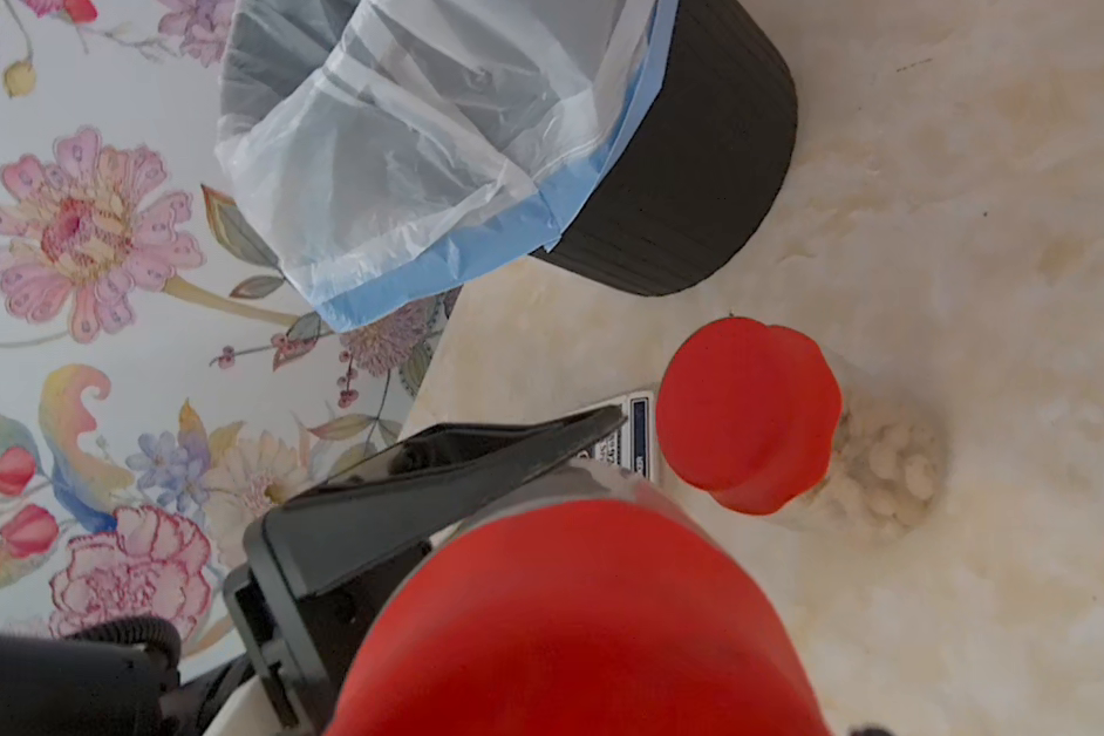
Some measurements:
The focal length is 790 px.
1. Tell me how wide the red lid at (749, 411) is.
roughly 2.8 inches
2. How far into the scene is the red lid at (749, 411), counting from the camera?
roughly 11.7 inches
